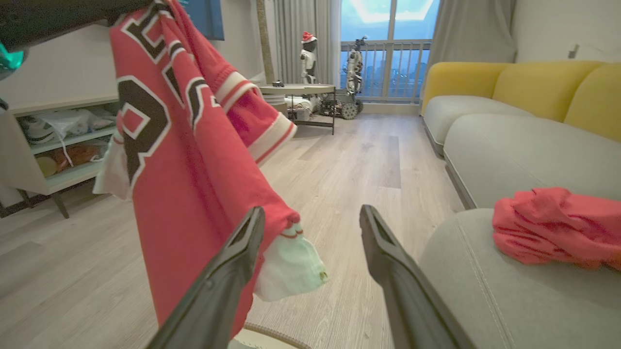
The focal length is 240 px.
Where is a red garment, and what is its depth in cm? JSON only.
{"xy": [555, 226], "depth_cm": 30.4}
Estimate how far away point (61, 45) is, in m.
1.214
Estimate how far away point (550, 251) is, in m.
0.302
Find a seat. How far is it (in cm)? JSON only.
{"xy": [542, 306], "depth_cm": 27.8}
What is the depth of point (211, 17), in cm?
219.1
